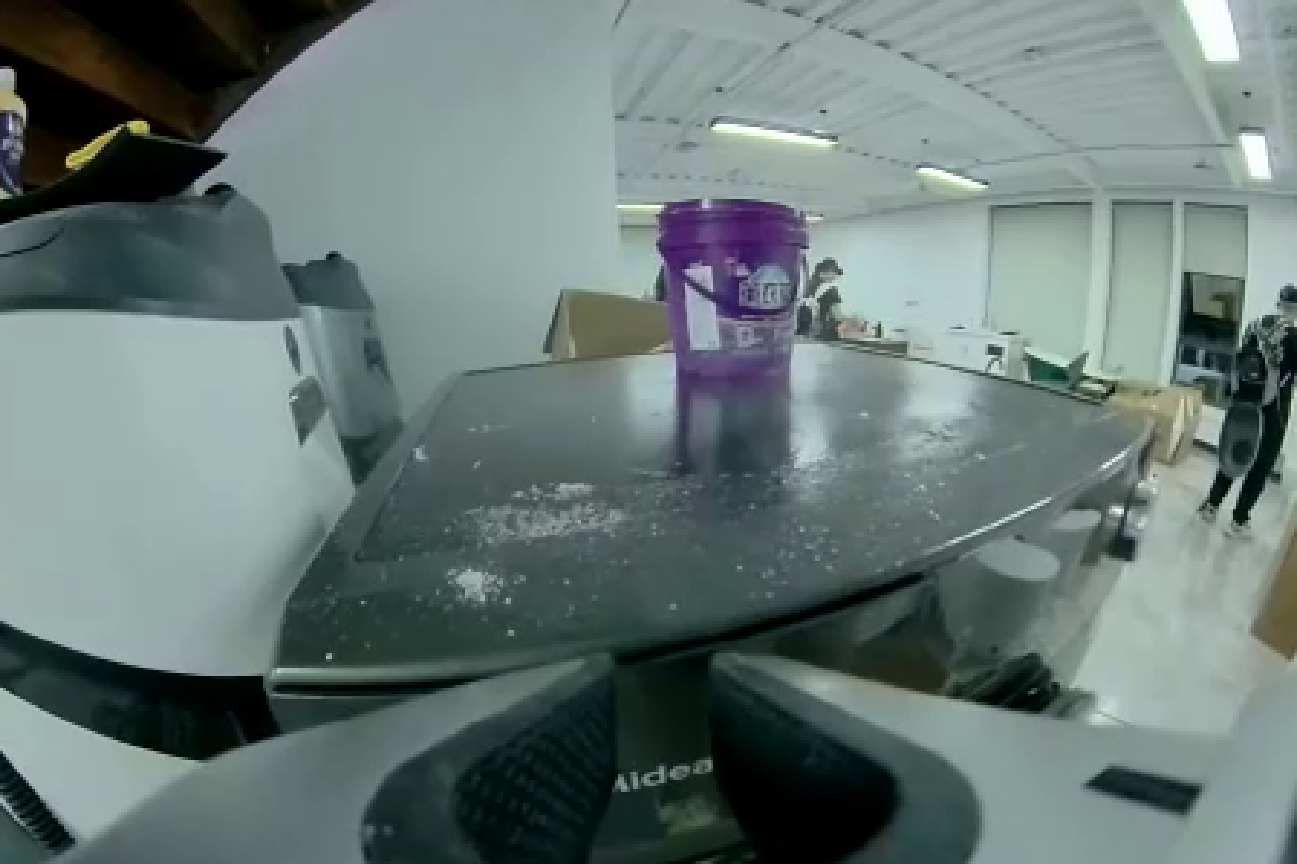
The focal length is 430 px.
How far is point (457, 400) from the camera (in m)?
0.421
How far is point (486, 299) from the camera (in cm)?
135.0
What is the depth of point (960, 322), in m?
4.921
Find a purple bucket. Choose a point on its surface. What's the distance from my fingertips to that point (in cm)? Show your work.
Where the fingertips would meet: pixel (688, 639), depth ≈ 11.0 cm
Purple bucket: pixel (735, 255), depth ≈ 41.6 cm
Forward = object depth - fingertip depth = 41.6 - 11.0 = 30.6 cm
Right of the fingertips ≈ 7.0 cm
Down from the fingertips ≈ -24.0 cm
Straight-line distance = sqrt(forward^2 + right^2 + down^2) = sqrt(30.6^2 + 7.0^2 + (-24.0)^2) = 39.5 cm
